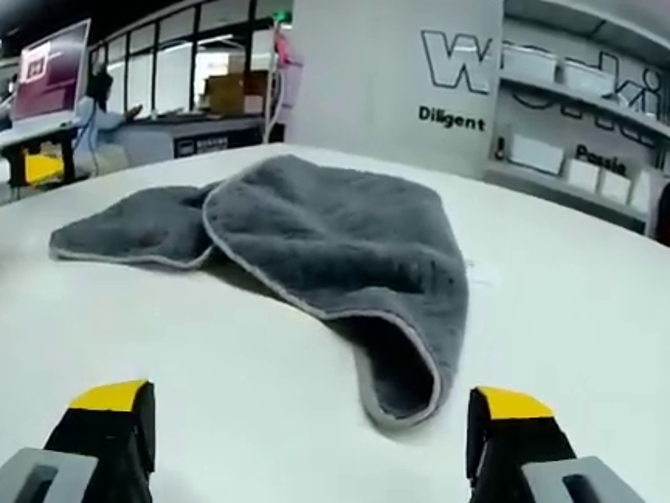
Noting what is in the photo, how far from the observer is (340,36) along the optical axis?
2281mm

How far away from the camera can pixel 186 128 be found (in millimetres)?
2004

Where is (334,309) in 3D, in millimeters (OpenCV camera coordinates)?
(0, 43, 242)

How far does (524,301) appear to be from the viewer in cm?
28.8

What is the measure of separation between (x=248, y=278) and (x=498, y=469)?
0.250 m

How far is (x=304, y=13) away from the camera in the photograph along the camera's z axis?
7.398 ft

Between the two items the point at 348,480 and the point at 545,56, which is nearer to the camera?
the point at 348,480

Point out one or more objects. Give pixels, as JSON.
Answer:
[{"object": "white table", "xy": [596, 320]}]

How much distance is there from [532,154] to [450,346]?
7.141ft

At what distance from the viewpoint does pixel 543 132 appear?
197.8 centimetres

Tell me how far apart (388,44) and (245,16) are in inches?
84.74

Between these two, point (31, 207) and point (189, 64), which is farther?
point (189, 64)

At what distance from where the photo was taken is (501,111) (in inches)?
80.97

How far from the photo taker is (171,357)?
183 mm

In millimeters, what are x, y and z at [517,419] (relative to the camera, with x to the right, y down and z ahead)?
(53, 48, 75)

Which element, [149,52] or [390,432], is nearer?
[390,432]

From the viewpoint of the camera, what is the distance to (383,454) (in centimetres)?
14.3

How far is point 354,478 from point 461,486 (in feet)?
0.181
